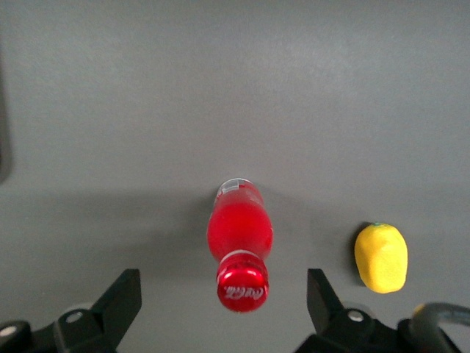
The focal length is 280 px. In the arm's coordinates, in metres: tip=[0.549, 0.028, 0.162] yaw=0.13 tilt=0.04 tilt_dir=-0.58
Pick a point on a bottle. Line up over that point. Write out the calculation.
Bottle: at (240, 228)
Spot straight below the gripper: (220, 274)
Gap right in the image: about 0.012 m
Gap up in the image: about 0.014 m
Image right, in the arm's axes = (cos(yaw), sin(yaw)) = (cos(0.13), sin(0.13)) = (0.992, 0.130)
Image up, in the arm's axes = (-sin(yaw), cos(yaw)) = (-0.130, 0.992)
Move = gap right * image right + gap up * image up = 0.012 * (0.992, 0.130) + 0.014 * (-0.130, 0.992) = (0.010, 0.015) m
Target = tip + move = (0.549, 0.028) + (0.010, 0.015) = (0.559, 0.043) m
Distance to move = sqrt(0.010^2 + 0.015^2) = 0.018 m
Lined up before moving (within 0.02 m)? 0.018 < 0.02, so yes
